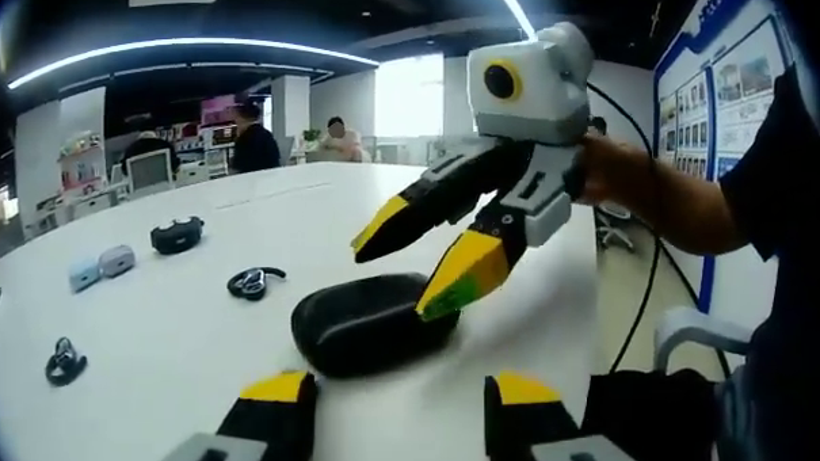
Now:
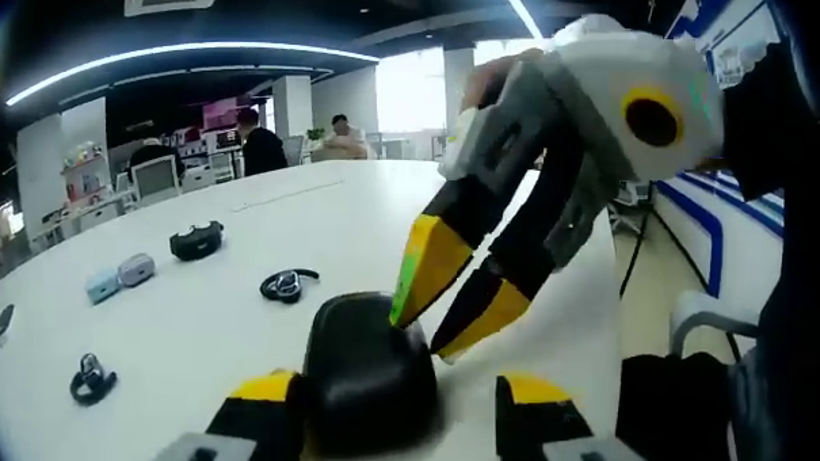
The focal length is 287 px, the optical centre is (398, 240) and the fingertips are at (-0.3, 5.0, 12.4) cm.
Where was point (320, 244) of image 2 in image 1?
[301, 243]
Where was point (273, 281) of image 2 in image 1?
[240, 278]
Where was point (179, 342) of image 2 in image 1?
[148, 330]
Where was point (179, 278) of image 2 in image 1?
[157, 271]
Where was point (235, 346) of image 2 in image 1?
[198, 337]
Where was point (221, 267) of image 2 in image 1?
[197, 262]
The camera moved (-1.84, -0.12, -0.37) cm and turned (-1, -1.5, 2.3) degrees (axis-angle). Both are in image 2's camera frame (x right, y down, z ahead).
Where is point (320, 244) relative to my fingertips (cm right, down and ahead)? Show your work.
Match in image 1: (301, 243)
Lens distortion: too large to triangulate
Estimated depth: about 29.6 cm
Right of the camera: about -8.3 cm
Down from the camera: about 0.5 cm
From the fingertips = (right, down, depth) - fingertips = (-8.3, 0.5, 29.6) - (-0.3, 5.0, 12.4) = (-8.0, -4.5, 17.2) cm
Would the fingertips close on that exact spot? no
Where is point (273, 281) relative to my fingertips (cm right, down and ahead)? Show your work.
Match in image 1: (240, 278)
Lens distortion: too large to triangulate
Estimated depth: about 21.1 cm
Right of the camera: about -10.0 cm
Down from the camera: about 3.2 cm
From the fingertips = (right, down, depth) - fingertips = (-10.0, 3.2, 21.1) - (-0.3, 5.0, 12.4) = (-9.7, -1.8, 8.7) cm
Would the fingertips close on that exact spot? no
